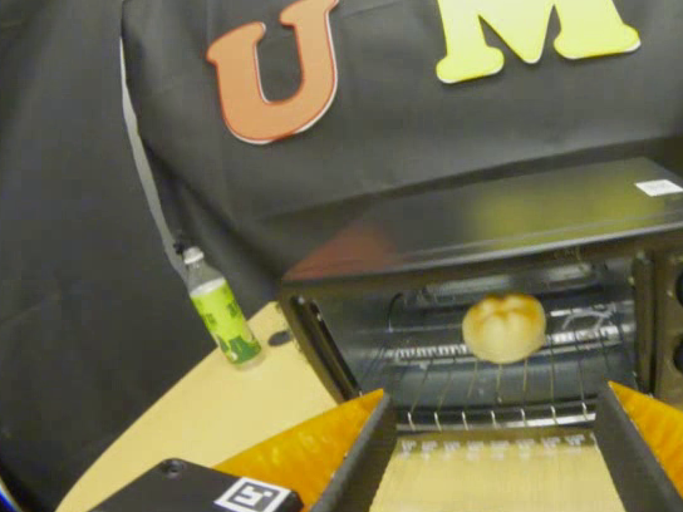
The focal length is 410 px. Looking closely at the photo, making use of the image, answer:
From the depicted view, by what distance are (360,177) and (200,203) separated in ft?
1.299

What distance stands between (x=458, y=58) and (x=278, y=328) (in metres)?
0.572

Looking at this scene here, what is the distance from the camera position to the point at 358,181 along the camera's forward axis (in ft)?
2.249

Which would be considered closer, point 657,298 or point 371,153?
point 657,298

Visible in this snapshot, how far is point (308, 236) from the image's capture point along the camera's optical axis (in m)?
0.759

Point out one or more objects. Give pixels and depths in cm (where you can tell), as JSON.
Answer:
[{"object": "wire rack", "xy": [458, 368]}, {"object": "black toaster oven", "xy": [515, 280]}, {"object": "green-labelled bottle", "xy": [220, 305], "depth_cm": 54.0}]

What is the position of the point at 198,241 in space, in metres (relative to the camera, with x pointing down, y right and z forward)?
(-0.032, -0.338, 0.895)

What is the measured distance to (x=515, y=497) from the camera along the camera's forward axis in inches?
8.86

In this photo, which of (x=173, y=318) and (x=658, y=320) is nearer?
(x=658, y=320)

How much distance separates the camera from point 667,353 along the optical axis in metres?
0.190

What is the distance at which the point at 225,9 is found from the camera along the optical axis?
0.703 m

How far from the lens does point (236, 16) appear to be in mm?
697

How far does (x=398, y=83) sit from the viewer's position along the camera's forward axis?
611 millimetres

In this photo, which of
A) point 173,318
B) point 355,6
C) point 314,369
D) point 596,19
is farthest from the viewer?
point 173,318

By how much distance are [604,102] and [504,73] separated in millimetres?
171

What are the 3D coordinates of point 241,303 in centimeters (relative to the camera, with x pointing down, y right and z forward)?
(12.1, -23.6, 90.5)

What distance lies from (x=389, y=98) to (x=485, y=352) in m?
0.510

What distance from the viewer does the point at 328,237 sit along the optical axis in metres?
0.743
